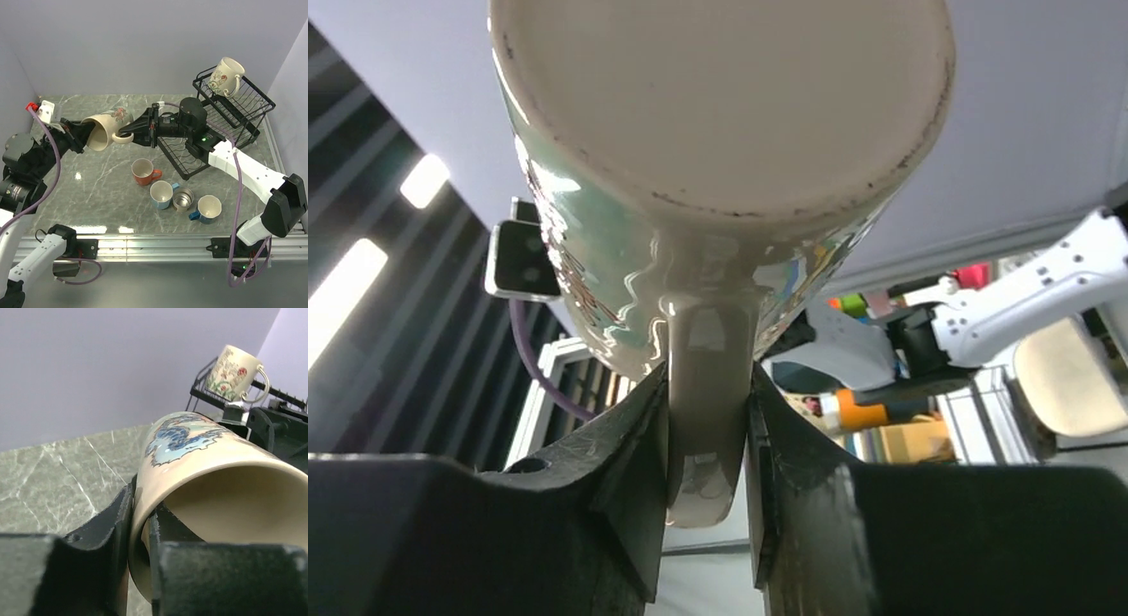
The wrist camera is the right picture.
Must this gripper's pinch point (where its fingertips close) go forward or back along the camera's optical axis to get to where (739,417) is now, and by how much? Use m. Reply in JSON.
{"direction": "back", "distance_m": 0.037}

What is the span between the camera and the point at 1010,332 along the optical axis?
45.7cm

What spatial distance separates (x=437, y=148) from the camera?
66.7 centimetres

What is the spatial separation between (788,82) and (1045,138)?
27.58 inches

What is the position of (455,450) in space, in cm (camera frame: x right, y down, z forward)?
(-112.8, 59.5, 205.6)

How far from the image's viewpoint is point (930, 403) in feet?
8.088

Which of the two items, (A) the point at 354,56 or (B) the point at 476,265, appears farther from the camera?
(B) the point at 476,265

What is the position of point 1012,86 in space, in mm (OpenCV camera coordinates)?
(332, -255, 582)

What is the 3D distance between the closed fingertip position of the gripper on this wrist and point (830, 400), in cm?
260.7

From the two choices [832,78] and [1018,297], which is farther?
[1018,297]

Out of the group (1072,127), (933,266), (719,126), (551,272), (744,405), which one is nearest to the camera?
(719,126)

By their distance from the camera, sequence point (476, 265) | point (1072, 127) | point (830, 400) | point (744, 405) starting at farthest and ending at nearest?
point (830, 400) > point (476, 265) > point (1072, 127) > point (744, 405)

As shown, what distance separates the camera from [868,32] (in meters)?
0.081

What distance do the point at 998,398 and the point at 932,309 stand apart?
1.907m

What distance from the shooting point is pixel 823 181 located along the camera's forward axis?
0.245ft

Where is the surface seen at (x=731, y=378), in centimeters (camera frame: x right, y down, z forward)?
(0.1, 1.5, 10.7)

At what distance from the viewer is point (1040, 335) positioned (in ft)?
4.520

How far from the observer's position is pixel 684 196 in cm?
7.2

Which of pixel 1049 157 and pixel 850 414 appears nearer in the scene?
pixel 1049 157

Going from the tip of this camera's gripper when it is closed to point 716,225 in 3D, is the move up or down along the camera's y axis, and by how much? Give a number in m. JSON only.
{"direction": "up", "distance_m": 0.030}

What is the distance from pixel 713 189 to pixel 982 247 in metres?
0.765

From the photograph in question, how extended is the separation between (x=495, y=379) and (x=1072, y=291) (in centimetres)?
243.5

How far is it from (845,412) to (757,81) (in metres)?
2.642

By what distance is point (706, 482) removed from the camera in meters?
0.119

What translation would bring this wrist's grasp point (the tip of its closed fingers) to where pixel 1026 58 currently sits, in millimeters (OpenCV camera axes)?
(341, -295, 409)

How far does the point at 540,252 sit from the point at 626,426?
22.9cm

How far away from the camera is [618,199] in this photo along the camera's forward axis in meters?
0.072
